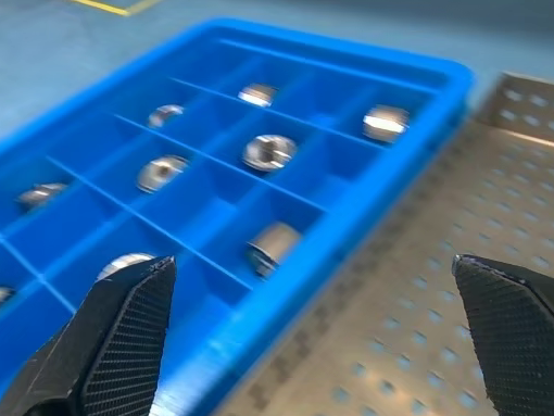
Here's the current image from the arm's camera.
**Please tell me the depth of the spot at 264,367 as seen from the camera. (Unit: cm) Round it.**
18 cm.

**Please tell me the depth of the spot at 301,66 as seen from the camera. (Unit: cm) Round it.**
35 cm.

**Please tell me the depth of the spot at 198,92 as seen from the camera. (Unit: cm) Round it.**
36 cm.

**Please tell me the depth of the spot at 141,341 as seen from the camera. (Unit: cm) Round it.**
8 cm.

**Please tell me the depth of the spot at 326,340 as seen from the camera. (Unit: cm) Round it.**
22 cm.

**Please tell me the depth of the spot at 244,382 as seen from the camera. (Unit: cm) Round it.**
17 cm.

